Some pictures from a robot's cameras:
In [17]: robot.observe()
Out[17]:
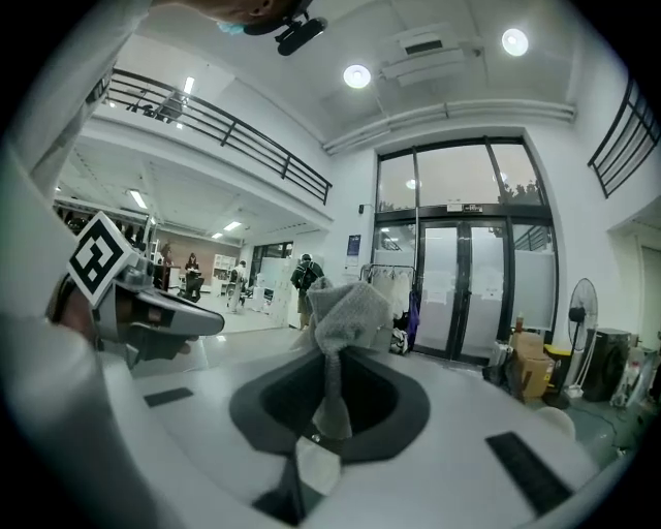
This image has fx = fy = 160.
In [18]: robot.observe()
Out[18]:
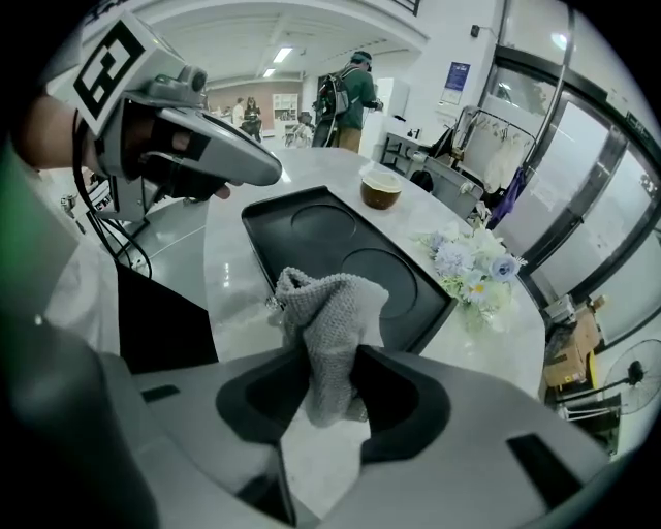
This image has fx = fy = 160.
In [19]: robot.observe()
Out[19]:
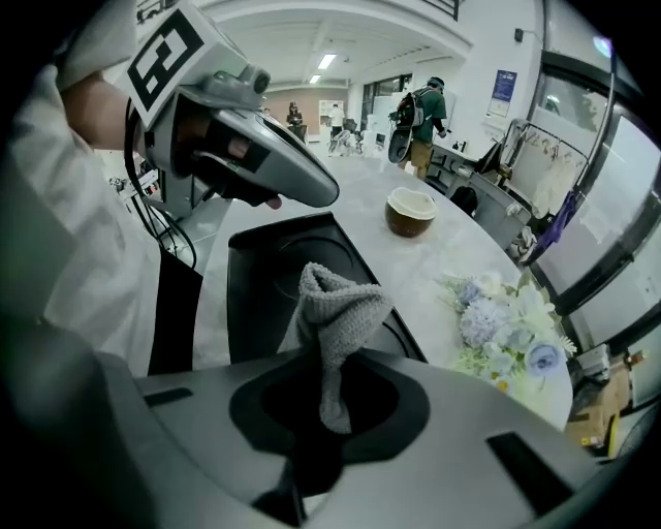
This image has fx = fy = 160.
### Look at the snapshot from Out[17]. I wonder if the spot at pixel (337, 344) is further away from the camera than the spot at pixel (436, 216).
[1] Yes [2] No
2

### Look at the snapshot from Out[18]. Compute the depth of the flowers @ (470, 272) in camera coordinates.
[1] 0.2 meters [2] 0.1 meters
1

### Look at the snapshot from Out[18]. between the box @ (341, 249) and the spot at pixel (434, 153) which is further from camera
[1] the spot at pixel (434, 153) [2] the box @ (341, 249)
1

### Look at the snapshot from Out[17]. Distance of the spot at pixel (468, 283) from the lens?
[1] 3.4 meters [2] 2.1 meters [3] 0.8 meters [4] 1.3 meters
2

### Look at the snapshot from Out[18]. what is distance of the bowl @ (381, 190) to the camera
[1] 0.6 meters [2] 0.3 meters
2

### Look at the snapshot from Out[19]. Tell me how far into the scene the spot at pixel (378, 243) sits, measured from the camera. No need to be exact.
0.3 meters

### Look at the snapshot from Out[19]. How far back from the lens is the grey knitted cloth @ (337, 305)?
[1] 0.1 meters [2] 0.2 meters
1

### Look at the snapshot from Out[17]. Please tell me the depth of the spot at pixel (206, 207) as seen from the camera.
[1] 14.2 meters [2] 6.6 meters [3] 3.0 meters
3

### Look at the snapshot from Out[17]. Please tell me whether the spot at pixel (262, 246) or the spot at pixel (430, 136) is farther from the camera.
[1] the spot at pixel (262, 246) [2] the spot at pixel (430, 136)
1

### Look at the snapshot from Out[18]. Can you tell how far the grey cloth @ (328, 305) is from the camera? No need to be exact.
0.1 meters

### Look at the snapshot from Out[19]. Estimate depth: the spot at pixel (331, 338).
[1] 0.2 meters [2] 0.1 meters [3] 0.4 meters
2

